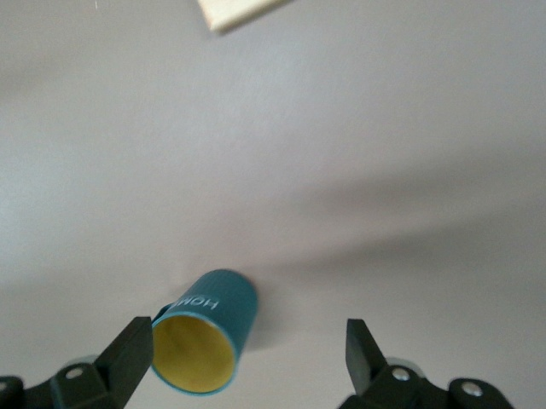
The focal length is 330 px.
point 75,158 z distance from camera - 36.4 cm
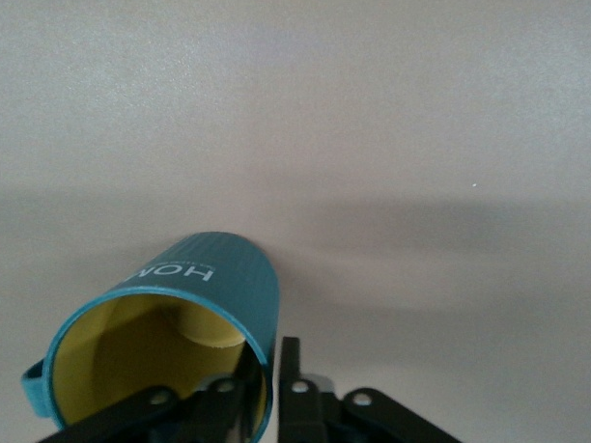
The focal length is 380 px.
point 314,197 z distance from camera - 21.6 cm
